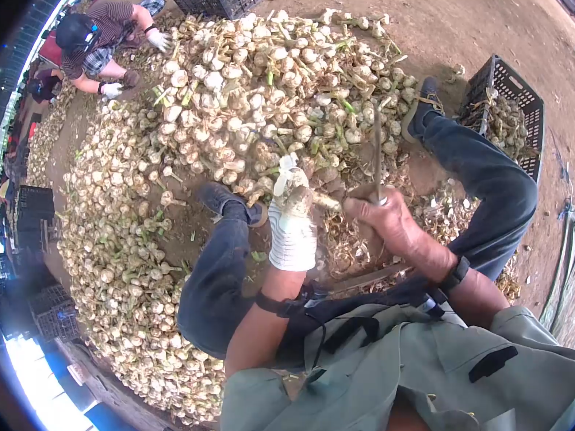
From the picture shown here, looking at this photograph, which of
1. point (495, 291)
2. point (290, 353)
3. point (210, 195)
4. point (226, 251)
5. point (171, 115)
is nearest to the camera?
point (495, 291)

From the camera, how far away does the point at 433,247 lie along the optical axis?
263mm

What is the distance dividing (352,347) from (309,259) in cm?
20.6

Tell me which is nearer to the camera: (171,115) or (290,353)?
(290,353)

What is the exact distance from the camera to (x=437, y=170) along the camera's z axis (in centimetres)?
62.7

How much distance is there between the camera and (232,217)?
62.9cm

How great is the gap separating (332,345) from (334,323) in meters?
0.05

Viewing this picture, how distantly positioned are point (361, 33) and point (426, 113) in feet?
1.61

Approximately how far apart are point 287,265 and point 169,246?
0.78 m

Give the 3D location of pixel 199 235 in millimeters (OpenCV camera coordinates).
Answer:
(-344, 78, 829)

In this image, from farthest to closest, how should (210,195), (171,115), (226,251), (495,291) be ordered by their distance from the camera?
1. (210,195)
2. (171,115)
3. (226,251)
4. (495,291)

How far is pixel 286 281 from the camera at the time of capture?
296 mm

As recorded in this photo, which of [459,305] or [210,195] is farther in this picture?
[210,195]

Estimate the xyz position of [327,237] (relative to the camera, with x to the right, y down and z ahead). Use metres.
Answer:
(0.127, 0.071, 0.702)

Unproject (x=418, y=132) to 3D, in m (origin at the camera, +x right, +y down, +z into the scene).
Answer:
(0.402, -0.258, 0.574)

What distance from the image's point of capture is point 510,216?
0.27 meters

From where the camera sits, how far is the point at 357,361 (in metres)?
0.24

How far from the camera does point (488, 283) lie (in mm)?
230

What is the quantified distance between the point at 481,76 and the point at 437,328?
0.86 m

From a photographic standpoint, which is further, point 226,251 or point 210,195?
point 210,195

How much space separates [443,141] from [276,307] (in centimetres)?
60.5

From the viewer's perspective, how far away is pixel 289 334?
406 millimetres

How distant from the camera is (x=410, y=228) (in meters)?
0.27
